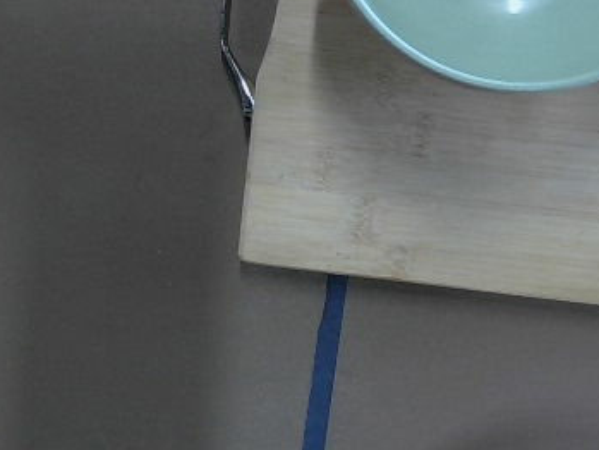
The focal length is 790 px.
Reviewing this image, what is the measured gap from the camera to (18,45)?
1.124 feet

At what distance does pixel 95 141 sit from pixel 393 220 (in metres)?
0.133

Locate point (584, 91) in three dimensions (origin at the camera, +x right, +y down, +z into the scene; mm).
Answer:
(121, -56, 327)

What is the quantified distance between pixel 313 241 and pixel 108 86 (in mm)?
110

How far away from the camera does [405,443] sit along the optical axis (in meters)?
0.357

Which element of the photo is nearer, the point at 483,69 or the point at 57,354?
the point at 483,69

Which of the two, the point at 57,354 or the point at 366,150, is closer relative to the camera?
the point at 366,150

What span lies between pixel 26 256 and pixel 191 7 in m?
0.130

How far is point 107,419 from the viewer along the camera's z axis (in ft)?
1.189

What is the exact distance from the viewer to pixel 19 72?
34.4cm

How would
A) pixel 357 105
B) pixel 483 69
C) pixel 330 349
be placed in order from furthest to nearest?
1. pixel 330 349
2. pixel 357 105
3. pixel 483 69

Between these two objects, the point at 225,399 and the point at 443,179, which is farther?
the point at 225,399

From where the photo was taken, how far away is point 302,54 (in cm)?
32.9

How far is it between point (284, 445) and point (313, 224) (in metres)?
0.099

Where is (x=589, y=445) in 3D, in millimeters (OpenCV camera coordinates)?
(127, 96, 353)

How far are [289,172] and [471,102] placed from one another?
83mm

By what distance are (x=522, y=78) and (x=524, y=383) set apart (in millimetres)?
150

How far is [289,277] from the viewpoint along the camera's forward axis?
350 millimetres

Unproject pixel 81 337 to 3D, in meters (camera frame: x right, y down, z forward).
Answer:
(-0.095, 0.049, 0.358)

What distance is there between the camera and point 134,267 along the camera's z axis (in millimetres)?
353

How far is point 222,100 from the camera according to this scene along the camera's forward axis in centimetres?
34.1

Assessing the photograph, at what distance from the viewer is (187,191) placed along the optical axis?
34.7 centimetres

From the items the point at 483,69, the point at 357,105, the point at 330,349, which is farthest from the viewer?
the point at 330,349
